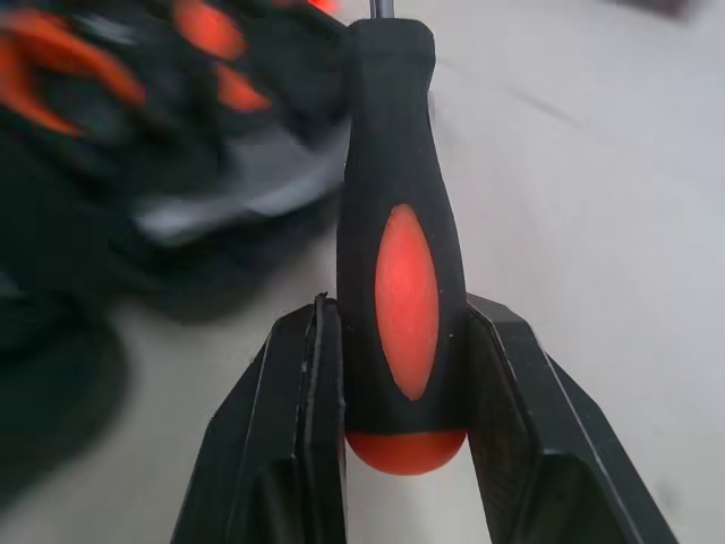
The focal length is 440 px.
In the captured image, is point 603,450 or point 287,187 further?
point 287,187

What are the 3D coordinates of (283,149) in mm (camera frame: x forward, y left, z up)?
(164, 30, 46)

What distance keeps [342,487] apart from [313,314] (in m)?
0.029

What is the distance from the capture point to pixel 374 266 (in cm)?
8.0

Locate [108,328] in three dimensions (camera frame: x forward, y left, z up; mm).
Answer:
(141, 82, -18)

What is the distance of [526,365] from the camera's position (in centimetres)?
6.5

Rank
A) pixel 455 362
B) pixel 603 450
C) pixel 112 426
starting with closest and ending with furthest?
pixel 603 450 → pixel 455 362 → pixel 112 426

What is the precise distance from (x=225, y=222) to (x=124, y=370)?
56 mm

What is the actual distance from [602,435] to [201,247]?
127 mm

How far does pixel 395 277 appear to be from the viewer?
0.078 m

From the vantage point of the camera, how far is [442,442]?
75 millimetres

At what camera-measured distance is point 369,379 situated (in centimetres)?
7.5

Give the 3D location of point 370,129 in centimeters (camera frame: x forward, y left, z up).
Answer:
(9.0, -0.1, 2.9)

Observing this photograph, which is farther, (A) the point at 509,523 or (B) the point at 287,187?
(B) the point at 287,187

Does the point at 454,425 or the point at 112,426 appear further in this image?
the point at 112,426

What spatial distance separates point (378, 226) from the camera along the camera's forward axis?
0.270ft

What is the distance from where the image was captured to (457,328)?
78mm

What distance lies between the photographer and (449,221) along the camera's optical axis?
86mm

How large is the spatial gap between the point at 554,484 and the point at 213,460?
0.144 ft

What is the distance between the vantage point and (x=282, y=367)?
65mm

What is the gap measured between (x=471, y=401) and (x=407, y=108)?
5.8 cm

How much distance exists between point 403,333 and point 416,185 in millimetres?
29

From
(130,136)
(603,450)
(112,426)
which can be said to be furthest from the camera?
(130,136)
